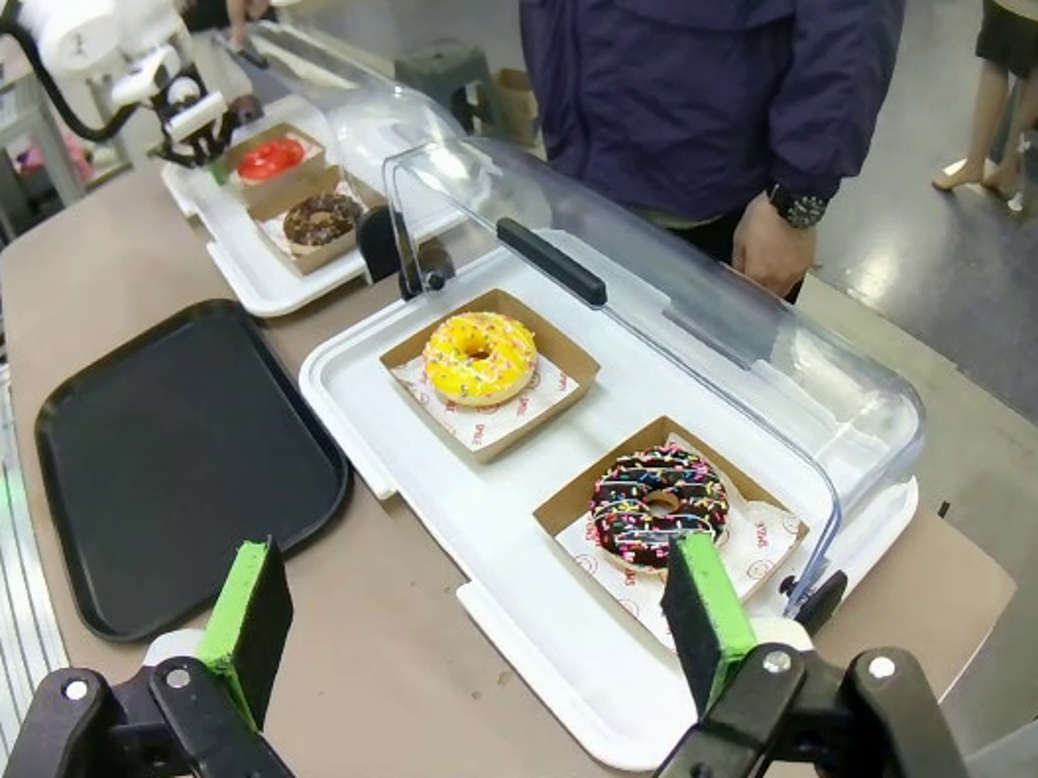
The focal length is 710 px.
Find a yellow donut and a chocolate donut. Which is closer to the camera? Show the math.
Yellow donut: pixel (478, 354), depth ~ 60.0 cm
Chocolate donut: pixel (663, 492), depth ~ 46.5 cm
Depths: 46.5 < 60.0
Closer: chocolate donut
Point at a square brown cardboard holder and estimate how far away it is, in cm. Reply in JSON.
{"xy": [557, 348], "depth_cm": 59.9}
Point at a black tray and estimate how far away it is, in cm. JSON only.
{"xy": [181, 446], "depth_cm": 59.4}
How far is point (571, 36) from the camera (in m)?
0.662
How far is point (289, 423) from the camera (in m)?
0.601
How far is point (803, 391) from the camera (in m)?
0.363
